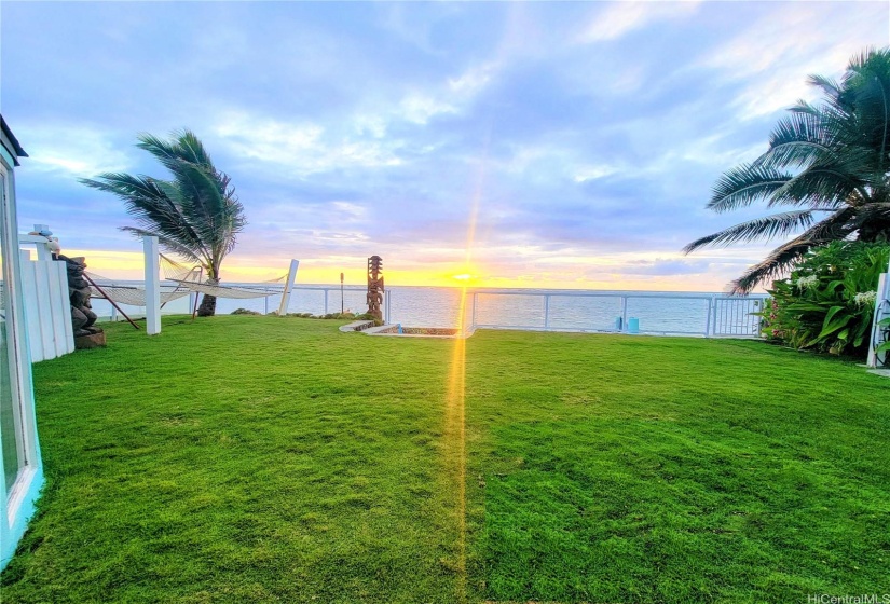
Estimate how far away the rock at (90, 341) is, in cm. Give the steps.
Opposite edges: (74, 341), (106, 338)
Actual size ≈ 39.7 cm
Apparent size = √((106 − 74)² + (341 − 338)²) = 32 px
Focal length ≈ 360 px
Distance from the camera = focal length × actual size ÷ apparent size = 360 × 39.7 ÷ 32 = 446.6 cm
